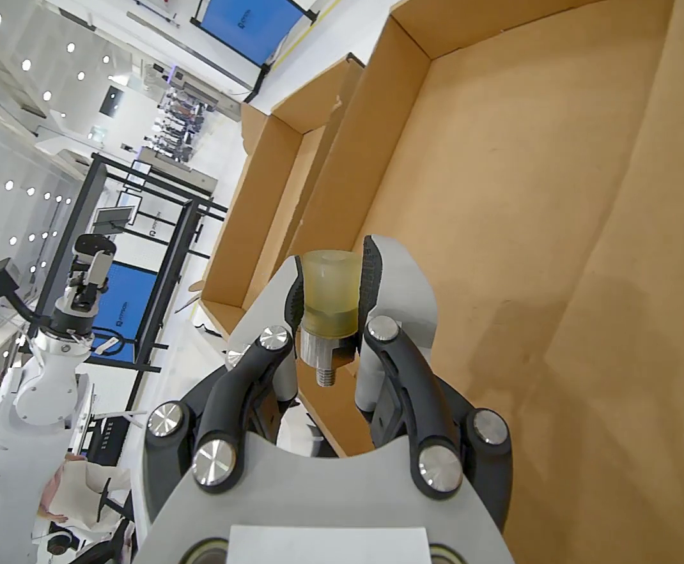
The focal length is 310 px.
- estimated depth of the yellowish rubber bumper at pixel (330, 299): 0.1 metres.
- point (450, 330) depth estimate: 0.2 metres.
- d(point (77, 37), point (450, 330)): 6.3 metres.
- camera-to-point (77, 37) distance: 3.8 metres.
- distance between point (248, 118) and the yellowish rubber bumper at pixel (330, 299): 0.5 metres.
